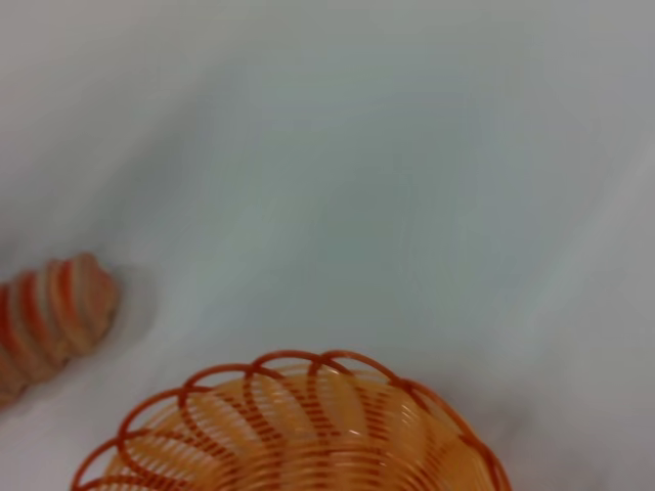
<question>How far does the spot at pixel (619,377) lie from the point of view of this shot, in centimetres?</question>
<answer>~25.4cm.</answer>
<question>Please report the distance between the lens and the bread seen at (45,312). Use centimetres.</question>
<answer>~32.8cm.</answer>
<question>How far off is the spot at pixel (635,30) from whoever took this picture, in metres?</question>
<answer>~0.335m.</answer>
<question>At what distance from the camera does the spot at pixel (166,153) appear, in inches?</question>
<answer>~16.0in.</answer>
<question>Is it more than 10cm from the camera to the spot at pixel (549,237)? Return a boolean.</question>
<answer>True</answer>
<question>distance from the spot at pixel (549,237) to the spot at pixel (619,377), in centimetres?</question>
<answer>~7.1cm.</answer>
